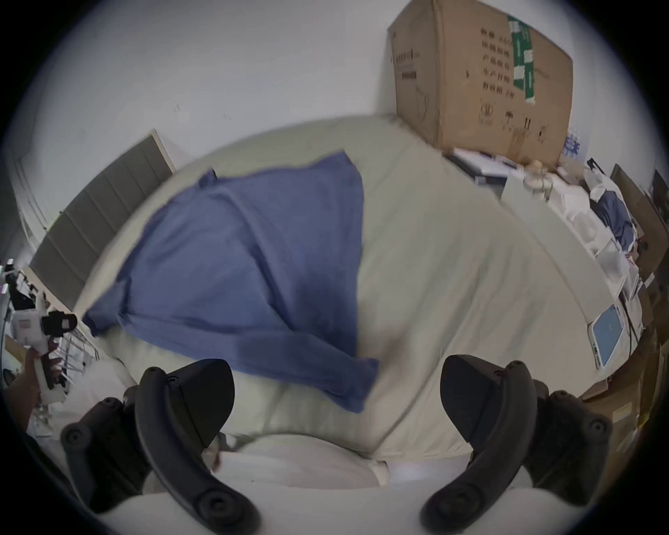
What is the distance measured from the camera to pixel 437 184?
313mm

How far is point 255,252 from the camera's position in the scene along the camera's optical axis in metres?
0.26

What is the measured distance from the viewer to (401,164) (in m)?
0.38

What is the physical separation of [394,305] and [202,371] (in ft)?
0.56

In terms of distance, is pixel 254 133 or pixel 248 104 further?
pixel 254 133

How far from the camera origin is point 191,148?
920 mm

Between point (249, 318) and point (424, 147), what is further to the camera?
point (424, 147)

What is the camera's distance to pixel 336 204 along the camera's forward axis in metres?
0.30

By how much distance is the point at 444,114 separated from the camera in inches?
13.89

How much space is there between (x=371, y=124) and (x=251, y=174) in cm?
53.5

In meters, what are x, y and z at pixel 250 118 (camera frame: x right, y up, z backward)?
(-0.464, 0.828, -0.827)

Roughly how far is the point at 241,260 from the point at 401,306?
216 mm

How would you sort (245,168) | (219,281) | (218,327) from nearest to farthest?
(218,327) < (219,281) < (245,168)

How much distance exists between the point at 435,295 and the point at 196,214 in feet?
1.60

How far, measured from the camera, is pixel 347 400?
0.466 feet

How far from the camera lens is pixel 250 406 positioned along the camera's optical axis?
148 millimetres

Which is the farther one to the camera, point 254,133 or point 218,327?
point 254,133

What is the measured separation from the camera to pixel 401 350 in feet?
0.53

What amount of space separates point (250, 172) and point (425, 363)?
0.57 m

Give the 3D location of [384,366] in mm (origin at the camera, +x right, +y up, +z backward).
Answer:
(44, -87, -157)

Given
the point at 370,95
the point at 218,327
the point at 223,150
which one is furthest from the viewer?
the point at 223,150

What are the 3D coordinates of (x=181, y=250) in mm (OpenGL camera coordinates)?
(-288, 33, -302)

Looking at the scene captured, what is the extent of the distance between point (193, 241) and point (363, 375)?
1.181 ft
